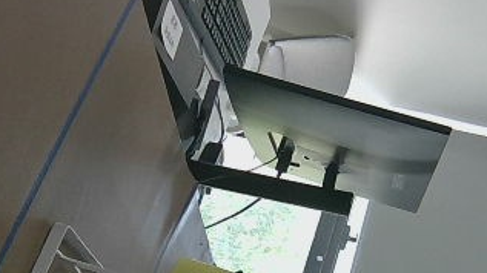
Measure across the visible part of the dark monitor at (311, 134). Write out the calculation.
True size ≈ 31.3 cm
Edge pixels: (236, 113), (434, 170)
Size in the image = √((434 − 236)² + (170 − 113)²) = 206 px
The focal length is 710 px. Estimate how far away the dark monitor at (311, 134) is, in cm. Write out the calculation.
Distance from the camera = focal length × true size / size in the image = 710 × 31.3 / 206 = 107.9 cm
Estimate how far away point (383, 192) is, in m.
1.267
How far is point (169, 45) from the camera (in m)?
0.961
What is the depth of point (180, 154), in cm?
100.3
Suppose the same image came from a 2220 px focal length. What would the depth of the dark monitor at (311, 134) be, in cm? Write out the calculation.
Distance from the camera = focal length × true size / size in the image = 2220 × 31.3 / 206 = 337.3 cm
